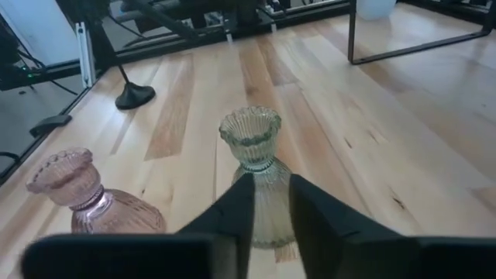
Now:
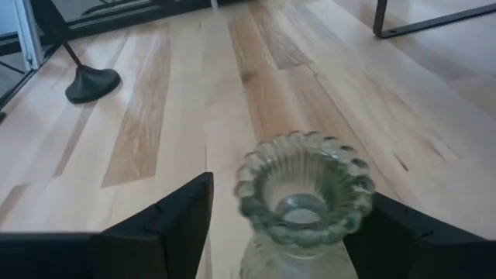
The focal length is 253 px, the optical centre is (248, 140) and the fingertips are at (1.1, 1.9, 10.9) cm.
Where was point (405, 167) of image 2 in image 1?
[350, 145]
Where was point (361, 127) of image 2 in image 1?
[325, 121]
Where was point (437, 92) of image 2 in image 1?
[385, 101]
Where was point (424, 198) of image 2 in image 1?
[358, 164]
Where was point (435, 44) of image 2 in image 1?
[391, 69]
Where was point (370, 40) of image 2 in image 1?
[344, 66]
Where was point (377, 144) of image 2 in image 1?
[334, 132]
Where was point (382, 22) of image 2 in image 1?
[353, 52]
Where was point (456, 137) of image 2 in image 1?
[389, 128]
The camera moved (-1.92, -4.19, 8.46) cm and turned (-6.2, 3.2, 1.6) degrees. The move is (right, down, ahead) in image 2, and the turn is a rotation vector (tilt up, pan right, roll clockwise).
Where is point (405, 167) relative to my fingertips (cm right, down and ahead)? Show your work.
In image 1: (350, 145)
Lens distortion: small
Corrected for the turn = (350, 145) rotated by (6.2, -3.2, -1.6) degrees = (334, 115)
Disparity in x = 334 - 405 = -71 px
Pixels from centre = 334 - 248 = 86 px
Depth = (focal length * move right - pixels from centre * move ahead) / disparity = (253 * (-1.92) - 86 * 8.46) / (-71) = (-485.76 - 727.56) / (-71) = -1213.32 / (-71) = 17.1 cm
Right of the camera: about 10.8 cm
Down from the camera: about 1.8 cm
From the fingertips = (right, down, depth) - fingertips = (10.8, 1.8, 17.1) - (1.1, 1.9, 10.9) = (9.7, -0.1, 6.2) cm
Would closing now pinch that exact spot? no
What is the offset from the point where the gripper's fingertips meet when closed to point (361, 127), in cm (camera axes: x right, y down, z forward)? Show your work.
In image 1: (325, 121)
Lens distortion: small
Corrected for the turn = (325, 121) rotated by (6.2, -3.2, -1.6) degrees = (310, 92)
Disparity in x = 310 - 361 = -51 px
Pixels from centre = 310 - 248 = 62 px
Depth = (focal length * move right - pixels from centre * move ahead) / disparity = (253 * (-1.92) - 62 * 8.46) / (-51) = (-485.76 - 524.52) / (-51) = -1010.28 / (-51) = 19.8 cm
Right of the camera = (x - centre x) * depth / focal length = (361 - 248) * 19.8 / 253 = 8.8 cm
Down from the camera = (y - centre y) * depth / focal length = (127 - 140) * 19.8 / 253 = -1.0 cm
From the fingertips = (right, down, depth) - fingertips = (8.8, -1.0, 19.8) - (1.1, 1.9, 10.9) = (7.7, -2.9, 8.9) cm
Would closing now pinch that exact spot? no
